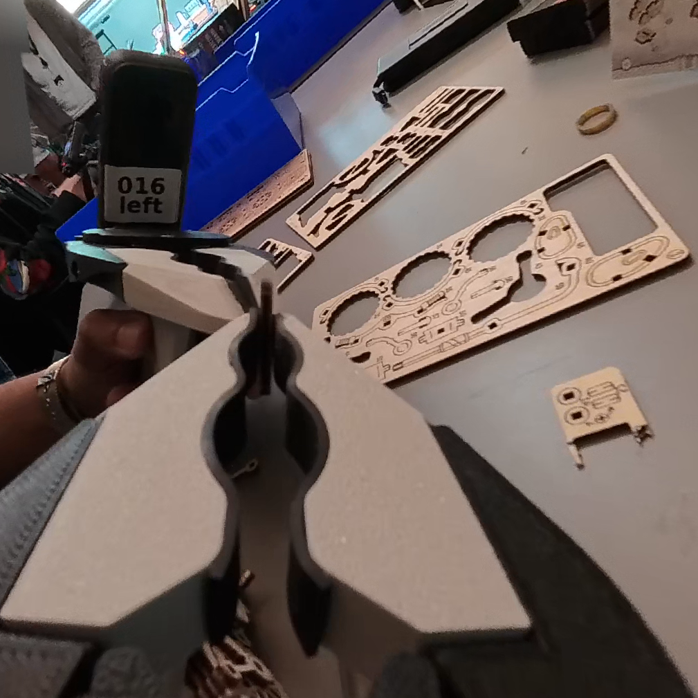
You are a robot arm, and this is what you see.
<question>Using depth, how far is point column 329, row 600 from point column 454, row 380? In millimetres, please.</question>
<answer>174 mm.</answer>
<question>Let me know the depth of point column 454, row 380. In millimetres, please.</question>
<answer>237 mm.</answer>
<question>Of point column 521, row 639 and point column 3, row 195, which lies nearer to the camera?</question>
<answer>Point column 521, row 639.</answer>
<question>If you measured from the camera, would point column 329, row 600 or point column 228, row 638 be closer?</question>
<answer>Point column 329, row 600.</answer>
<question>closest to cam between point column 228, row 692 and point column 66, row 72?</question>
<answer>Point column 228, row 692.</answer>
<question>distance from point column 3, row 195 to point column 228, row 638? In millimetres, please.</question>
<answer>1220 mm.</answer>
<question>What is the distance between point column 228, row 692 and point column 66, row 72, measured point to point? In millimetres, please.</question>
<answer>1537 mm.</answer>
